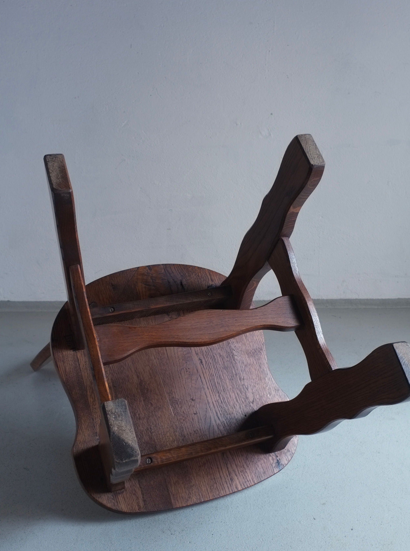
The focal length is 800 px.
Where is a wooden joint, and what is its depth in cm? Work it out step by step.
Pixel: (195, 329)
Edge pixels: (99, 346), (297, 313)
Apparent size = sqrt((297 - 99)^2 + (346 - 313)^2) = 201 px
Physical size ≈ 34.0 cm
Distance = focal length * physical size / apparent size = 800 * 34.0 / 201 = 135.3 cm
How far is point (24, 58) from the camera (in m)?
1.762
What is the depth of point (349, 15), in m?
1.820
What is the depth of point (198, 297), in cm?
155.6
